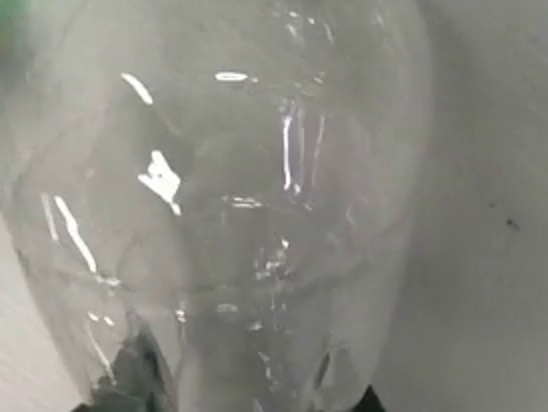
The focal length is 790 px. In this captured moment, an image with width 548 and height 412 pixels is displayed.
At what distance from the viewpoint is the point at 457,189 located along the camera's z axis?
14.0 cm

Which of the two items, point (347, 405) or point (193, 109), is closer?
point (347, 405)

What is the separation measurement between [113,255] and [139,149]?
0.018 meters

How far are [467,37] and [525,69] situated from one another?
0.011 metres

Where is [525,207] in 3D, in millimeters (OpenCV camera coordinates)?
(44, 0, 137)

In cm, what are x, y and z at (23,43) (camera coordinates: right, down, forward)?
(-4.3, -2.8, 13.8)

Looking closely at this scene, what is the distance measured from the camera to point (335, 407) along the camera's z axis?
0.108 m

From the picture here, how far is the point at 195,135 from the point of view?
4.99 inches

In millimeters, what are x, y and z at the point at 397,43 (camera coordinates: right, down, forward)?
(20, -26, 129)

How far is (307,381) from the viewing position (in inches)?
4.70

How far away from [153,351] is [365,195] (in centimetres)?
4.5

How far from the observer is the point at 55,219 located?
0.448 ft

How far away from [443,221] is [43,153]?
72 millimetres

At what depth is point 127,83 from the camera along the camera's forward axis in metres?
0.129

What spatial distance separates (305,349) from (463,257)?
37mm

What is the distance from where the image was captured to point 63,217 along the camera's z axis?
136 mm

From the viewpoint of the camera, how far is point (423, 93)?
133mm

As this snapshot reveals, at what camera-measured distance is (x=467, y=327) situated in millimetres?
150

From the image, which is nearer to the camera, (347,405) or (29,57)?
(347,405)

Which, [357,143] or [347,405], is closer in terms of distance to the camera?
[347,405]
